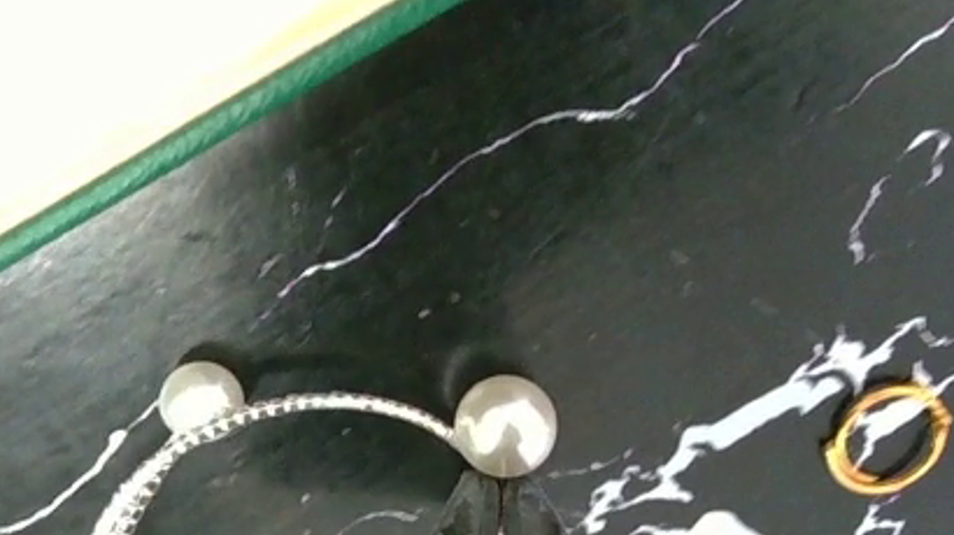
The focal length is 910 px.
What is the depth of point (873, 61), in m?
0.13
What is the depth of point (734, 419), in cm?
15.6
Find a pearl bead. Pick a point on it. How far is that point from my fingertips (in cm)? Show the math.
Where the fingertips would meet: pixel (498, 491), depth ≈ 14.9 cm
Pearl bead: pixel (203, 391), depth ≈ 13.3 cm
Forward = object depth - fingertip depth = 13.3 - 14.9 = -1.6 cm
Right of the fingertips ≈ -4.3 cm
Down from the fingertips ≈ -1.7 cm
Distance = √(forward² + right² + down²) = √((-1.6)² + (-4.3)² + (-1.7)²) = 4.9 cm
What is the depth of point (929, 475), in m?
0.17
